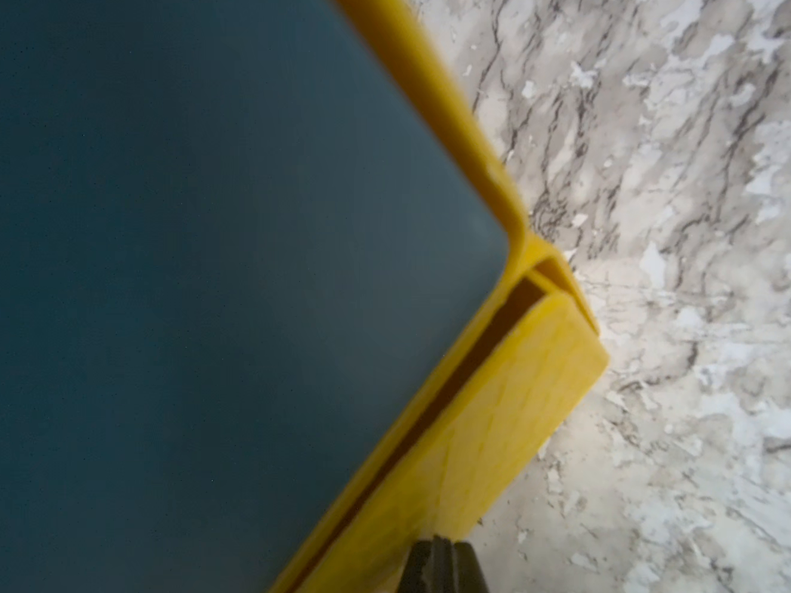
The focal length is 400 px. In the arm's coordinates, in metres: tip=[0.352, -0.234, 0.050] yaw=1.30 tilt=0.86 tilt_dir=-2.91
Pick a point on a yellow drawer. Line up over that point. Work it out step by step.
Yellow drawer: pixel (508, 411)
Spot straight below the gripper: (493, 528)
Error right in the image ≈ 0.022 m
Error up in the image ≈ 0.031 m
Image right, in the arm's axes = (cos(yaw), sin(yaw)) = (cos(1.30), sin(1.30)) = (0.267, 0.964)
Image up, in the arm's axes = (-sin(yaw), cos(yaw)) = (-0.964, 0.267)
Move = error right × image right + error up × image up = 0.022 × (0.267, 0.964) + 0.031 × (-0.964, 0.267) = (-0.024, 0.029) m
Target = tip + move = (0.352, -0.234) + (-0.024, 0.029) = (0.328, -0.205) m
Distance to move = √((-0.024)² + 0.029²) = 0.038 m
Lined up before the move (within 0.02 m)? 0.038 ≥ 0.02, so no
